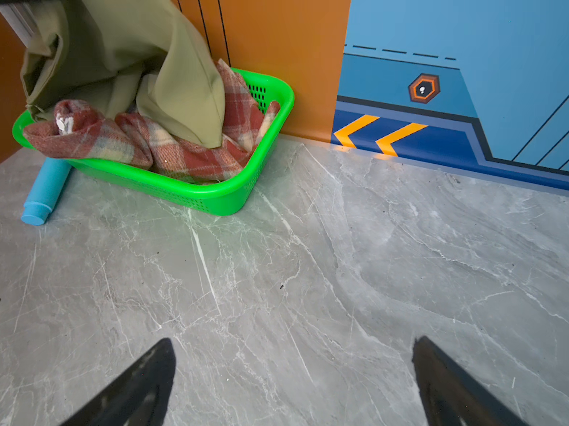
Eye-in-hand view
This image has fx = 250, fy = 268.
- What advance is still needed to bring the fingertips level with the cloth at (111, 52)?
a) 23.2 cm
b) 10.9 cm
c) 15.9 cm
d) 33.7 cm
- d) 33.7 cm
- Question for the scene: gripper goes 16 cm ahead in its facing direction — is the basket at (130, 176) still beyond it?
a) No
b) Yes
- b) Yes
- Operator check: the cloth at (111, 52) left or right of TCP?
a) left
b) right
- a) left
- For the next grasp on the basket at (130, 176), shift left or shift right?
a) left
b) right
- a) left
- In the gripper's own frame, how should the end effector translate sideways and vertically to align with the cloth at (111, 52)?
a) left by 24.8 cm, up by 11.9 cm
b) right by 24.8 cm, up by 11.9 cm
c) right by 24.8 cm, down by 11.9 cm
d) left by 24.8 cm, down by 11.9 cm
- a) left by 24.8 cm, up by 11.9 cm
